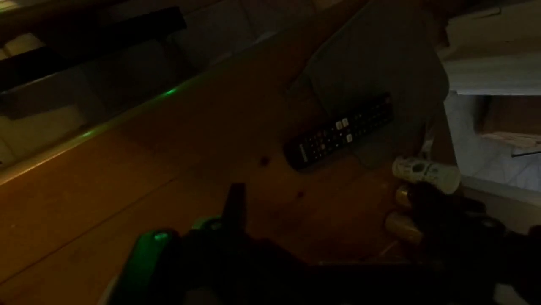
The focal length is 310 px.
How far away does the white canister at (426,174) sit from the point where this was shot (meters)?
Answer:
0.445 m
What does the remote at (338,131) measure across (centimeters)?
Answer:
4.1 cm
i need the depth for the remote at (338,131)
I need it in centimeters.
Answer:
40.8 cm
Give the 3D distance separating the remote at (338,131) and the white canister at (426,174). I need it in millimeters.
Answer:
151 mm
